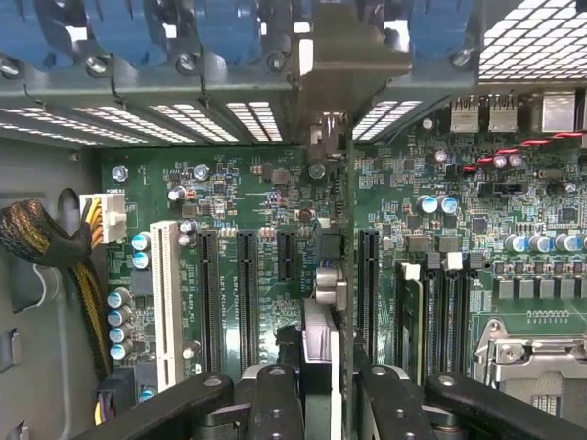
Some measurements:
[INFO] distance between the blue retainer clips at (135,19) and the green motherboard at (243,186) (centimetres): 13
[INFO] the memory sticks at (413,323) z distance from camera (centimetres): 18
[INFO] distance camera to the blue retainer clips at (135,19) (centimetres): 7
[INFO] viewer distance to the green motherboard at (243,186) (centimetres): 20
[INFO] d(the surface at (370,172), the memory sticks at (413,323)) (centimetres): 8
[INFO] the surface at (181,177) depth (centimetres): 20
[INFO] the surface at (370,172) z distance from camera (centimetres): 19
